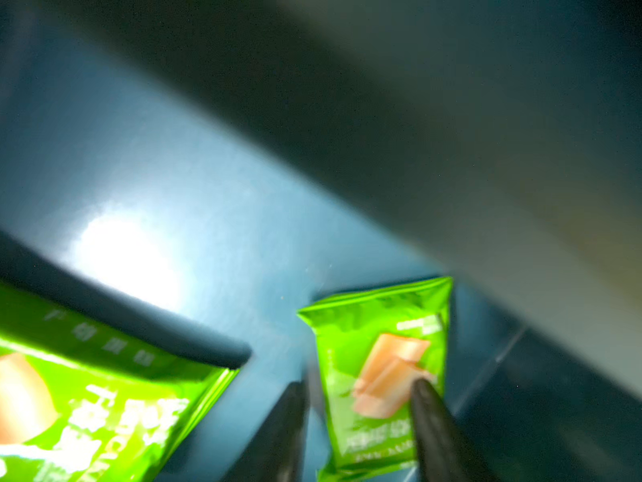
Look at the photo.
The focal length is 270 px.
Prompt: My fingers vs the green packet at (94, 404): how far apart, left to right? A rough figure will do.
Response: Lining my fingers up with the green packet at (94, 404) takes a sideways move of 3 inches left.

